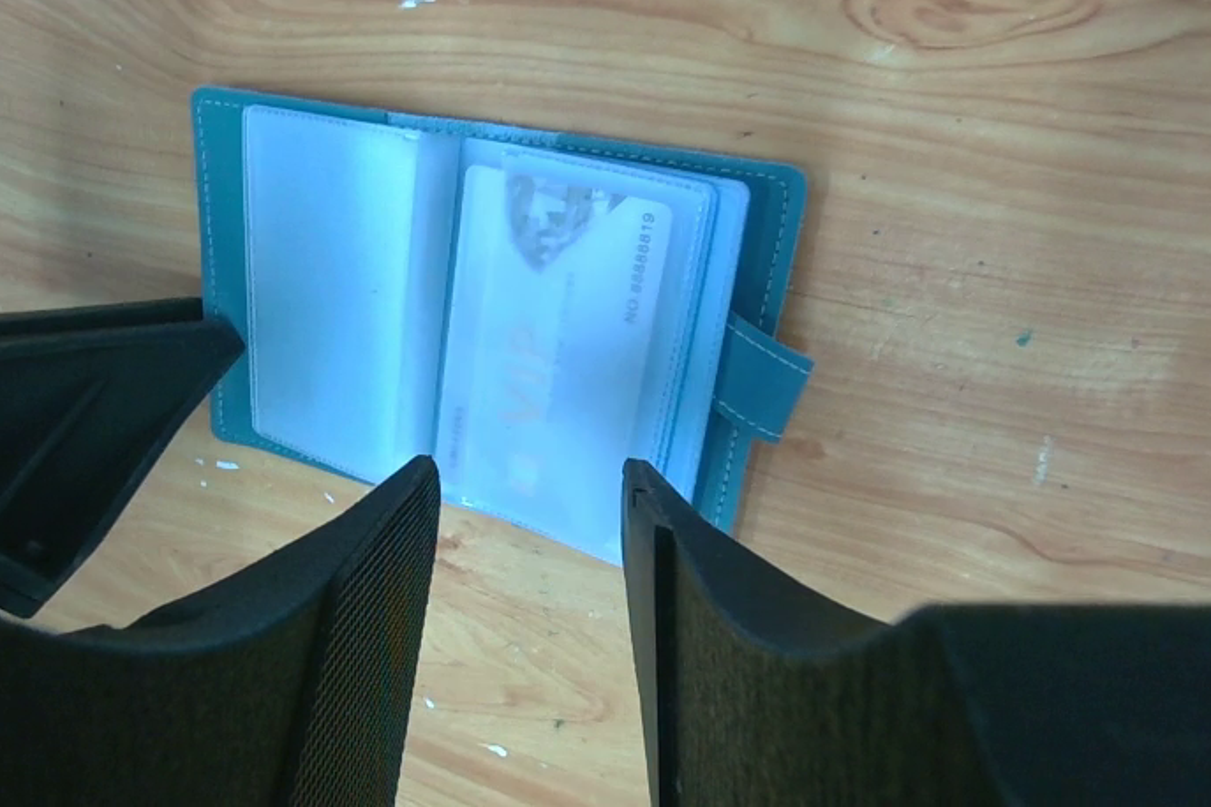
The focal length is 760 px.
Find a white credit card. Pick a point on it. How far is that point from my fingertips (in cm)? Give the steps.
Where the fingertips would meet: pixel (529, 480), depth: about 14.9 cm
White credit card: pixel (559, 259), depth: about 17.6 cm
Forward = object depth - fingertip depth = 17.6 - 14.9 = 2.7 cm
Right of the fingertips: about 0.6 cm
Down from the fingertips: about -4.7 cm
Total distance = sqrt(forward^2 + right^2 + down^2) = sqrt(2.7^2 + 0.6^2 + (-4.7)^2) = 5.5 cm
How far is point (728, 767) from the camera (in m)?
0.062
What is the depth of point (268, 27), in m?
0.198
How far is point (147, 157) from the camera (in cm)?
22.1
